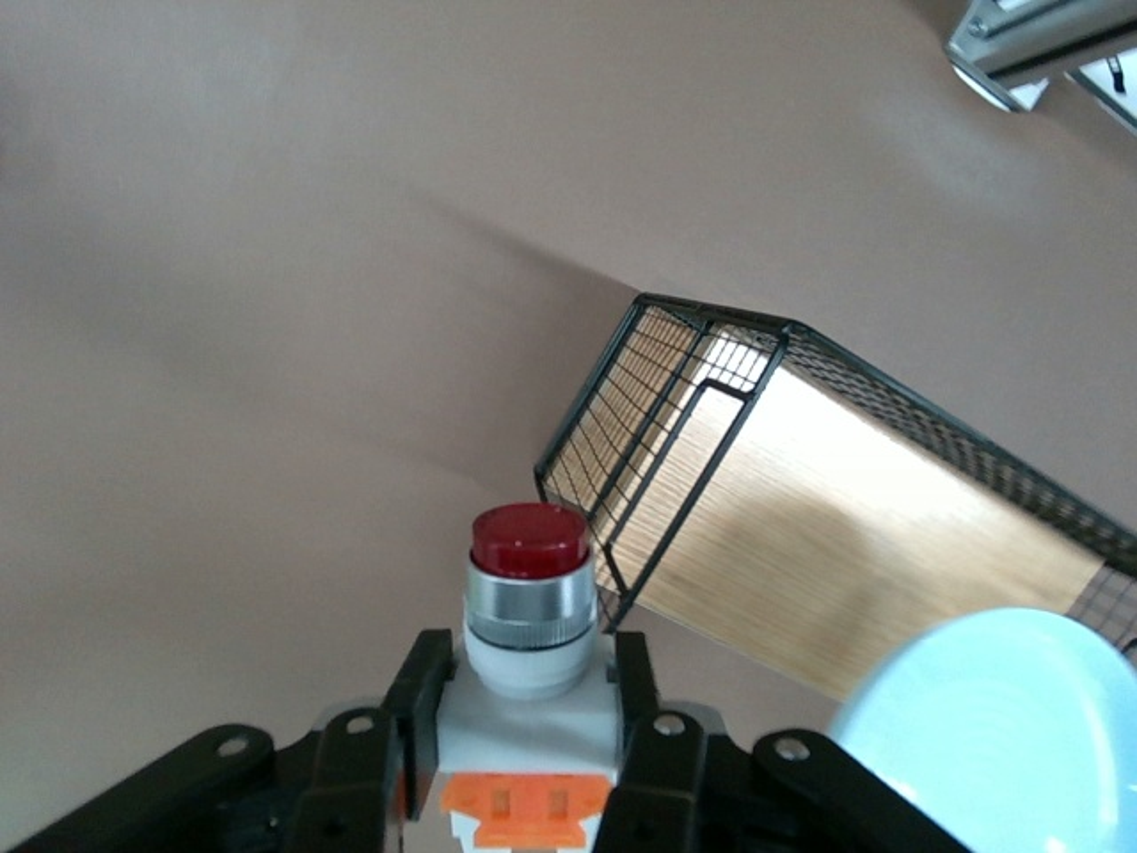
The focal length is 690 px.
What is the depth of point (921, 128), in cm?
49.4
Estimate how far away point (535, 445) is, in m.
0.514
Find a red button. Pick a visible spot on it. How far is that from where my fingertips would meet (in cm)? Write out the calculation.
Where the fingertips would meet: pixel (531, 694), depth ≈ 16.4 cm
Red button: pixel (523, 541), depth ≈ 13.5 cm
Forward = object depth - fingertip depth = 13.5 - 16.4 = -2.9 cm
Right of the fingertips ≈ 0.0 cm
Down from the fingertips ≈ -4.1 cm
Straight-line distance = √(forward² + right² + down²) = √((-2.9)² + 0.0² + (-4.1)²) = 5.0 cm
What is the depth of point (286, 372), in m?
0.478
